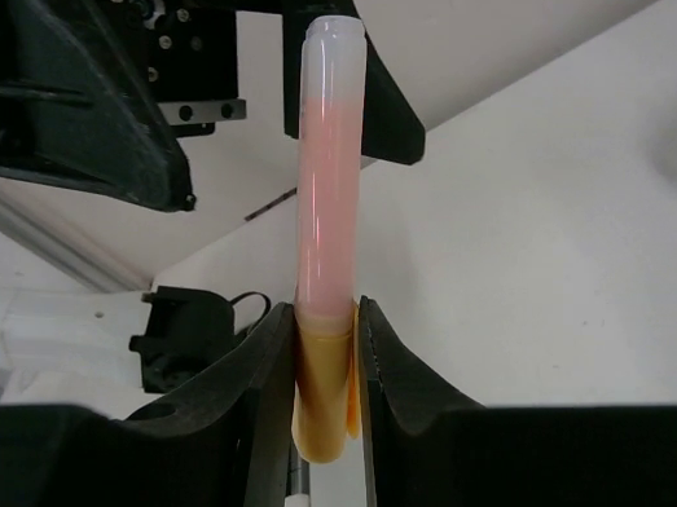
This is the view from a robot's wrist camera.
The estimated depth of the orange cap at (322,391) from the camera is 13 cm.
The camera's distance to pixel (618,360) comes out to 33 cm.
Weighing pixel (16,47) against pixel (66,309) for camera distance, the nearer is pixel (16,47).
The segment joining pixel (21,73) and the orange cap at (322,391) has a length of 12 cm.
From the lens, pixel (21,73) is about 15 cm away.
